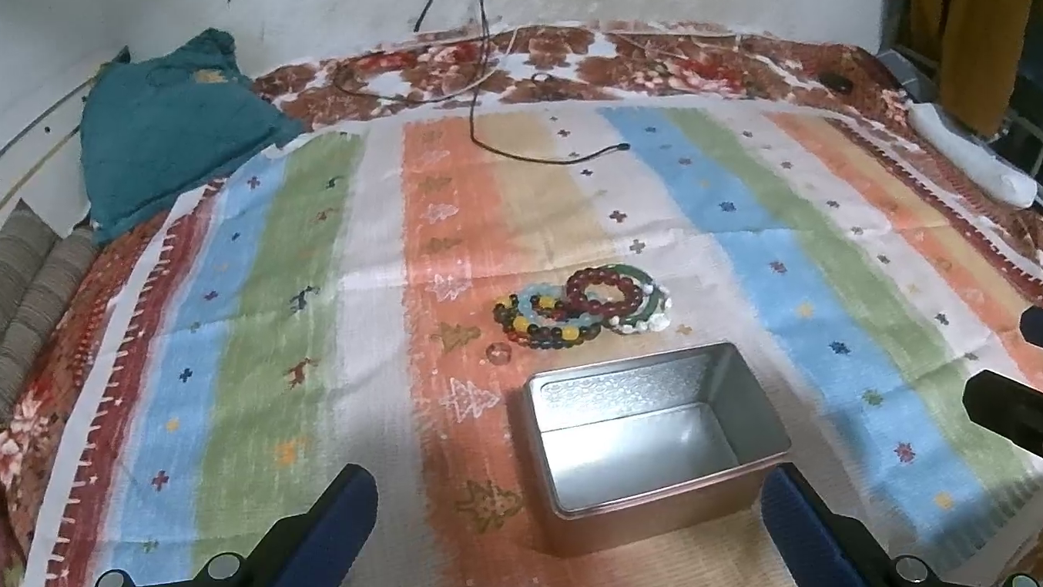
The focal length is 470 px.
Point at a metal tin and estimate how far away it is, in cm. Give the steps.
Pixel: (645, 447)
Edges: (644, 356), (674, 528)
Apparent size = √((674 - 644)² + (528 - 356)²) = 175 px
True size ≈ 10.8 cm
Depth = focal length × true size / apparent size = 470 × 10.8 / 175 = 29.0 cm
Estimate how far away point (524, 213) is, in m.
0.51
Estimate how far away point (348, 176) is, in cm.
55.8
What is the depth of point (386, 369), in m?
0.35
